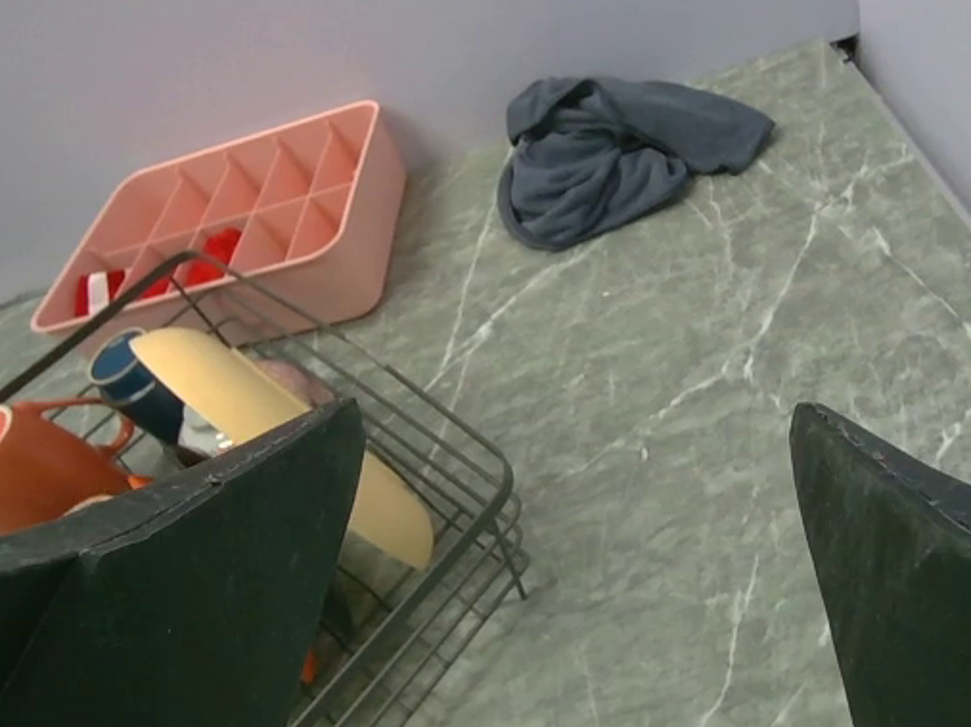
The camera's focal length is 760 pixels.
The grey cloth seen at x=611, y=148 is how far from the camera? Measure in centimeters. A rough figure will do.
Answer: 66 centimeters
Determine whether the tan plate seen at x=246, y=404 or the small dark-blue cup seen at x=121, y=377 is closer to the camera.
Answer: the tan plate
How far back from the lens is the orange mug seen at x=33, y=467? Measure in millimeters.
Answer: 493 millimeters
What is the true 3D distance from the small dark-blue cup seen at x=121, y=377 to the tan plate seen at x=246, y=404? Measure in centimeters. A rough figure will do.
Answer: 26 centimeters
